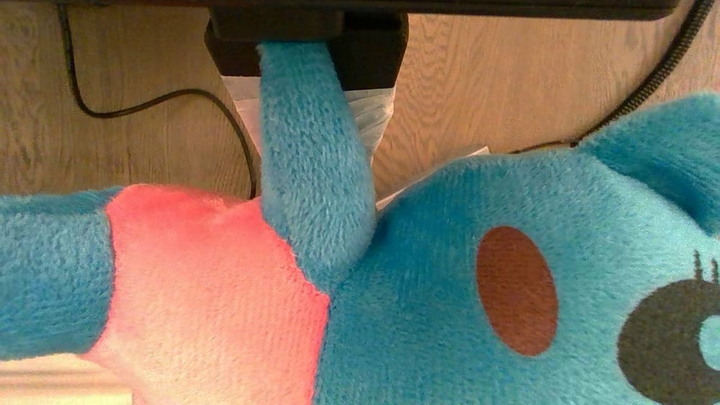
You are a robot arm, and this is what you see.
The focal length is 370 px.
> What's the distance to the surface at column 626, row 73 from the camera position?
Approx. 65.0 cm
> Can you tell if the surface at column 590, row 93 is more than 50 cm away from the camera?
Yes
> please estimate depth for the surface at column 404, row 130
Approx. 63.0 cm
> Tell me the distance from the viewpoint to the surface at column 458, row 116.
Approx. 63.3 cm
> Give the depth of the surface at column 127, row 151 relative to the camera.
Approx. 59.8 cm
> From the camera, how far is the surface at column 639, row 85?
Approx. 65.6 cm
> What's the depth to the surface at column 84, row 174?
Approx. 59.8 cm
